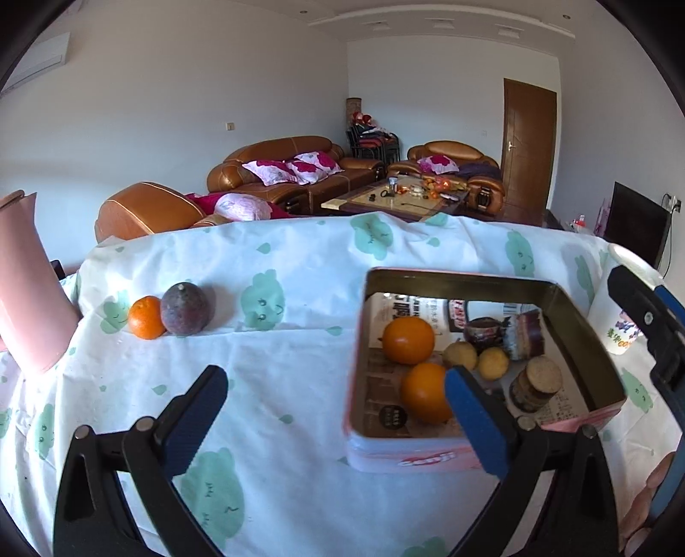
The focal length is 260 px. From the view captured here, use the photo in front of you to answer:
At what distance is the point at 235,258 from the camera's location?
0.26 metres

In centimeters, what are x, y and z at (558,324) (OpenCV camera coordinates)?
(22.2, 3.1, 18.9)

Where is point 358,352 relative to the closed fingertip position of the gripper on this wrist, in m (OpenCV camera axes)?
(0.014, 0.002, 0.026)

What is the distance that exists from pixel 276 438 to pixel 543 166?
4.74 m

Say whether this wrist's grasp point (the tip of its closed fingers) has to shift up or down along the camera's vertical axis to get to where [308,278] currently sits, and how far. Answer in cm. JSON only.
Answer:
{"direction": "up", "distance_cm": 4.9}

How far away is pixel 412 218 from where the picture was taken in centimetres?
139.5

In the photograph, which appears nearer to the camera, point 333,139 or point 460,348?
point 460,348

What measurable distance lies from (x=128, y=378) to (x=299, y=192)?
2124 millimetres

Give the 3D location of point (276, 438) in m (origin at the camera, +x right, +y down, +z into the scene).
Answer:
(-0.037, 0.092, 0.146)

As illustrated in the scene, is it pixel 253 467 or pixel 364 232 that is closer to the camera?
pixel 253 467

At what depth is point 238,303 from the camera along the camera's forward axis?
0.807 ft

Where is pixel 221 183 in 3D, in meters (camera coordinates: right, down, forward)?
(-1.070, -1.032, 2.139)

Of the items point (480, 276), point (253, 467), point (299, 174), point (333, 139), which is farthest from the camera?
point (333, 139)

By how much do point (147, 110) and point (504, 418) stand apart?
2.67 m

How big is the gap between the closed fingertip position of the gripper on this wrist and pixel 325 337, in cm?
9.2

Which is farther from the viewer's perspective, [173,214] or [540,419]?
[173,214]

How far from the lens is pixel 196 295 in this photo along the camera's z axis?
21.7 centimetres

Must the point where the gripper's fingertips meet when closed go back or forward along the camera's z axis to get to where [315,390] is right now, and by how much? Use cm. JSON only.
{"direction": "forward", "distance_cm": 4.8}

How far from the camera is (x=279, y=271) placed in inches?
9.80

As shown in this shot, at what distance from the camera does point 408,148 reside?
374.9 centimetres

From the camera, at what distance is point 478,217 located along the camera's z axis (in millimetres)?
2774

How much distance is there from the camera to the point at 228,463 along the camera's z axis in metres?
0.13

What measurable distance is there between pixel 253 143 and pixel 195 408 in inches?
124.55

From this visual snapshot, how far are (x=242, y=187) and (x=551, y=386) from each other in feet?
7.97

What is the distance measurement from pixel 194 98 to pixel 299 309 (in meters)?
2.73

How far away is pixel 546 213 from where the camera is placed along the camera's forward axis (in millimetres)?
3099

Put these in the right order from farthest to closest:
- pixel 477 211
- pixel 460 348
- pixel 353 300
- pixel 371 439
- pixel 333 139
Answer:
1. pixel 333 139
2. pixel 477 211
3. pixel 353 300
4. pixel 460 348
5. pixel 371 439
